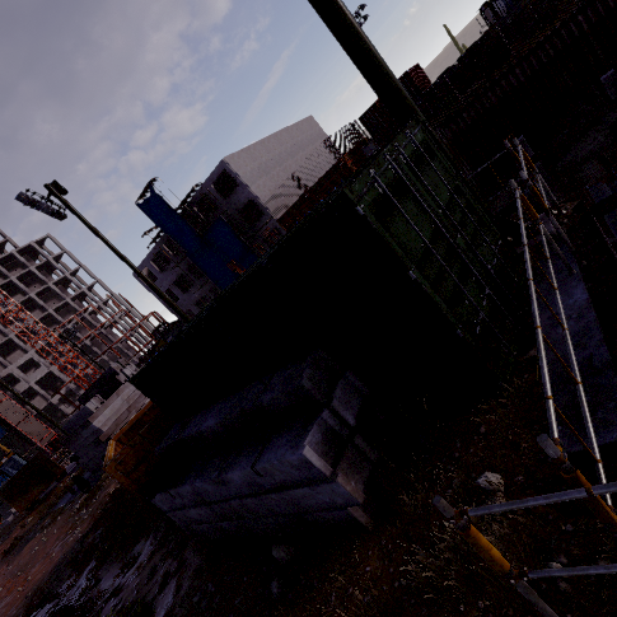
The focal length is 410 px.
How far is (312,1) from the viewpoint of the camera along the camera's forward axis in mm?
5699

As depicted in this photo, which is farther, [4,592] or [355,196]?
[4,592]

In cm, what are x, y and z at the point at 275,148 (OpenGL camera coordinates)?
(-401, 2013, -5376)

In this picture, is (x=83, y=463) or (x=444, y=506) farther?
(x=83, y=463)

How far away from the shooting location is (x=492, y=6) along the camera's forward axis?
31.4 metres

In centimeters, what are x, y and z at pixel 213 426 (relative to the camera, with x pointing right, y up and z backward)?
(-126, -160, -539)

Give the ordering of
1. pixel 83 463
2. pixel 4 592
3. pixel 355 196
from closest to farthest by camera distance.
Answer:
1. pixel 355 196
2. pixel 4 592
3. pixel 83 463

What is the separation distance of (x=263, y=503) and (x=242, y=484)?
0.33 m

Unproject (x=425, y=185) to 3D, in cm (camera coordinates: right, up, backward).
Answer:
(129, 133, -451)

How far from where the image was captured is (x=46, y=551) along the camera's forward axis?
49.9 ft

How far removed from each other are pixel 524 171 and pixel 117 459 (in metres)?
8.71

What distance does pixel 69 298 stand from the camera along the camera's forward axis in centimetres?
7977

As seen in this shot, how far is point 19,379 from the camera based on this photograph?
67455mm

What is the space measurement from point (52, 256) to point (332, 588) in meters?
93.2

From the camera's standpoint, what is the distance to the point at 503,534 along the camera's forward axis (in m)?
2.74

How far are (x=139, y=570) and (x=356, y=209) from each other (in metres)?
8.00

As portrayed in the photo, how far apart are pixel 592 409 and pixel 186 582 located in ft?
19.3

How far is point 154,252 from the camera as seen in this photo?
55323mm

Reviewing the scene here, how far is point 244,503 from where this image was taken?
15.8 feet

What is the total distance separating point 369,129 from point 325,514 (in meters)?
44.6

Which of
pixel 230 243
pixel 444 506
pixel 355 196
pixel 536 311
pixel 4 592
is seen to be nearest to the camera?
pixel 444 506

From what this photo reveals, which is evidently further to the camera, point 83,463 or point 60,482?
point 60,482

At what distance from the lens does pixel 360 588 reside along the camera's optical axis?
136 inches
